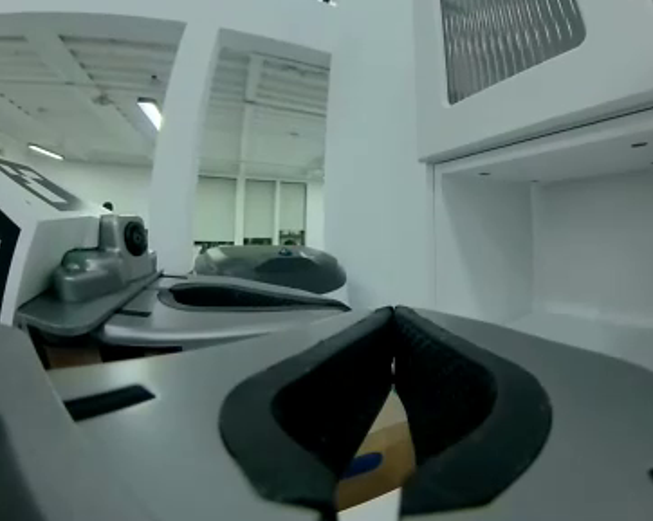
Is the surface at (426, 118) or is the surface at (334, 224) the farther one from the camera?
The surface at (334, 224)
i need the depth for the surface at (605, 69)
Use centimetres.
9.5 centimeters
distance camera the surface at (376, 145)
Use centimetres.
99.0 centimeters
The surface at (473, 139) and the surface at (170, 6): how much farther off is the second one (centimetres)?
95.6 centimeters
